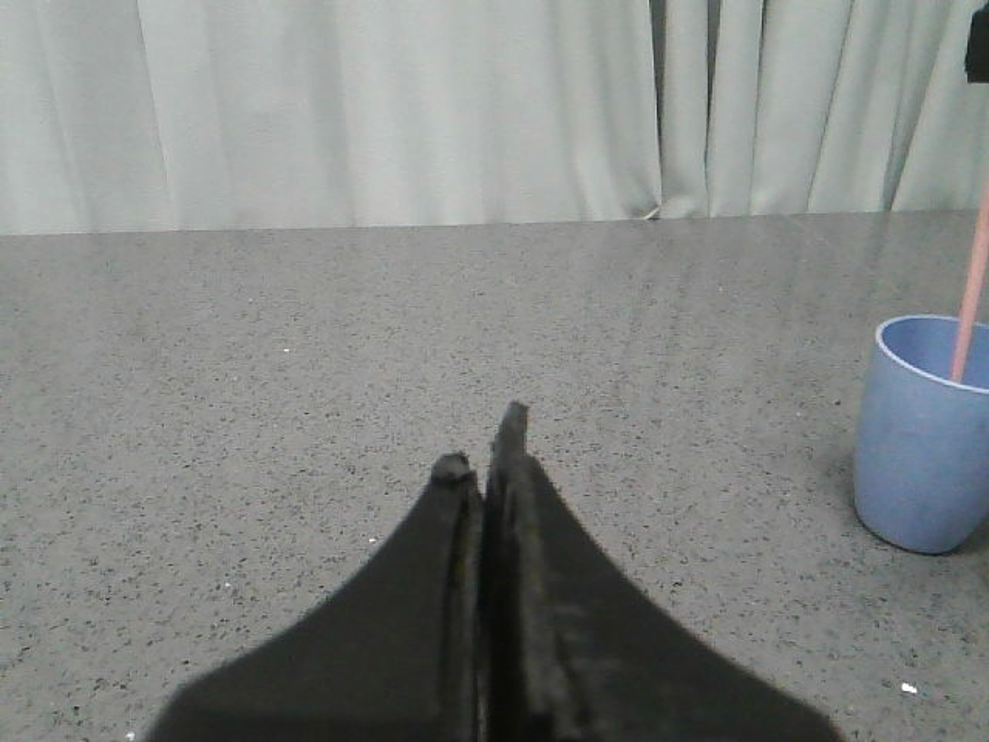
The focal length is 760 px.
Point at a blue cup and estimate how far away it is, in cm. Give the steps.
Location: (921, 449)
Edges: (921, 316), (921, 551)
Size in pixels = 551 − 316 = 235 px
Actual size ≈ 11.9 cm
Distance from the camera = focal length × actual size ÷ size in pixels = 760 × 11.9 ÷ 235 = 38.5 cm
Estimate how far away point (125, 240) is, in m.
0.774
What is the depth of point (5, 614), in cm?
34.8
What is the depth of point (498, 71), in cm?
76.6
